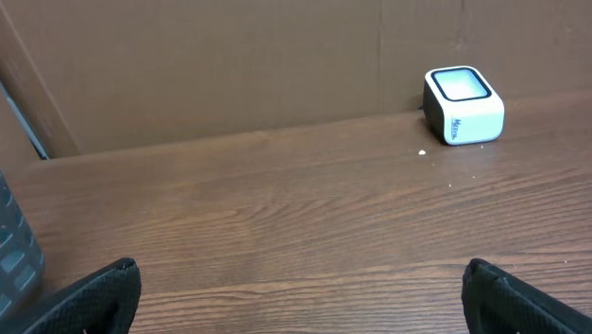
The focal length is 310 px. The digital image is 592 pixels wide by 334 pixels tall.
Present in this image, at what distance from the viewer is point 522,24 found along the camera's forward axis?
0.544m

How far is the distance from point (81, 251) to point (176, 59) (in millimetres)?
370

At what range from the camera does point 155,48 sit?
570 millimetres

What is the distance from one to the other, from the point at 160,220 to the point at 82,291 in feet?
1.206

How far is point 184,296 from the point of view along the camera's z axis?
29.9cm

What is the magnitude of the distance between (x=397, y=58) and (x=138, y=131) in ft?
1.801

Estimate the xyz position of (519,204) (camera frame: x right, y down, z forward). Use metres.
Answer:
(0.257, 0.043, 0.348)

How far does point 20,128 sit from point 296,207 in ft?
2.224

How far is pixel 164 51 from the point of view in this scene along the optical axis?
573 mm

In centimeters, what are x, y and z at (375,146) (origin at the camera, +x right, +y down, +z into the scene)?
(13.2, -3.4, 51.0)

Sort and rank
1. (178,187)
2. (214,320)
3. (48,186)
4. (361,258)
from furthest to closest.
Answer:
1. (48,186)
2. (178,187)
3. (361,258)
4. (214,320)

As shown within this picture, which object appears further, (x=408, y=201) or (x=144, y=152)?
(x=144, y=152)

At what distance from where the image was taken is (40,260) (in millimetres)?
297

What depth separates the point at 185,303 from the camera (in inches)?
11.49

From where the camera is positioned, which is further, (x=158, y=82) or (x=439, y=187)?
(x=158, y=82)

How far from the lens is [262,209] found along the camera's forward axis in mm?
404

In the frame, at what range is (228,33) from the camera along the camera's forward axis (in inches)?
21.85

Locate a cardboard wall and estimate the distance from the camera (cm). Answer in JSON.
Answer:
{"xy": [229, 62], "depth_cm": 58.2}
